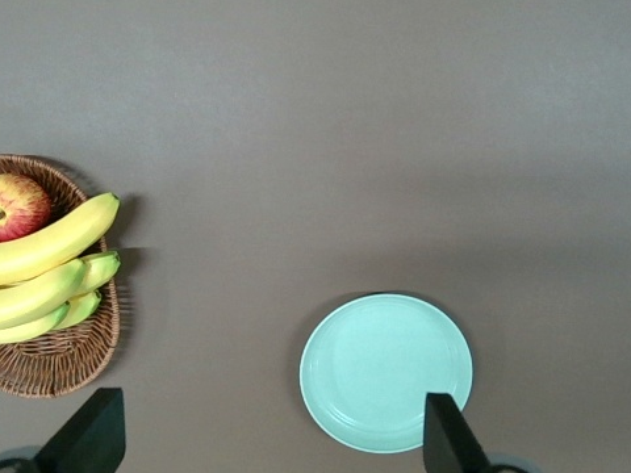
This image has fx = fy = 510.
Operator: distance from camera to the spot at (497,113)? (Unit: cm) Leave out the unit.
Robot: 55.7
Operator: distance from camera to the spot at (109,414)? (Unit: cm) Leave out the unit.
Robot: 13.9
Operator: distance from camera to the spot at (505,160)? (Unit: cm) Leave out the unit.
Robot: 56.8
Operator: distance from camera to the spot at (237,49)? (Unit: cm) Leave out the unit.
Robot: 54.1
Operator: distance from camera to the spot at (539,319)? (Unit: cm) Leave out the unit.
Robot: 60.4
Operator: distance from camera to the spot at (537,306)? (Unit: cm) Leave out the unit.
Robot: 60.1
